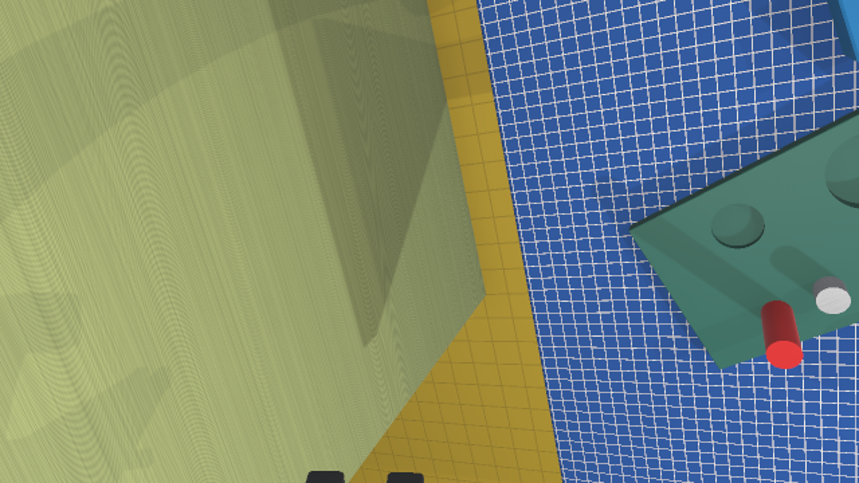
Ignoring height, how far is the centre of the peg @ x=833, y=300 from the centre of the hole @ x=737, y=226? 6.9 cm
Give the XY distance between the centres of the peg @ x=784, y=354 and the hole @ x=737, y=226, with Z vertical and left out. 6.8 cm
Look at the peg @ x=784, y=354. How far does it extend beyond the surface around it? 5.5 cm
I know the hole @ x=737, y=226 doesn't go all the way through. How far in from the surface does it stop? 0.5 cm
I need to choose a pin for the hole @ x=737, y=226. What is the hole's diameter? 3.2 cm
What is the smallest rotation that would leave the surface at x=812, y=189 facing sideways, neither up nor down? 90°
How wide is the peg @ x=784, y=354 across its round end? 1.9 cm
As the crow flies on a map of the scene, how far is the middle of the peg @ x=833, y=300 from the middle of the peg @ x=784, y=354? 3.5 cm
